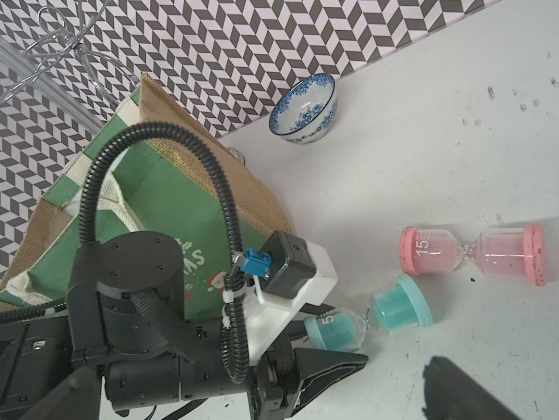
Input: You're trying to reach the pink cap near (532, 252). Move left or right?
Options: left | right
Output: right
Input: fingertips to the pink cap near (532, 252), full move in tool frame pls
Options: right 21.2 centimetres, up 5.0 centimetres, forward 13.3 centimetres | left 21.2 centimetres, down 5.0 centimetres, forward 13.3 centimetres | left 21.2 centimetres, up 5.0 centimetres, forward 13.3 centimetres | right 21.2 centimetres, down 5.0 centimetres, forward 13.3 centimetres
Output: right 21.2 centimetres, down 5.0 centimetres, forward 13.3 centimetres
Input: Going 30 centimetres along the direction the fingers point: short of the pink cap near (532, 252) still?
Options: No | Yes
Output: No
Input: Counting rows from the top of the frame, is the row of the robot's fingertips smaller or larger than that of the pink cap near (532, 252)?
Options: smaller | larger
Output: larger
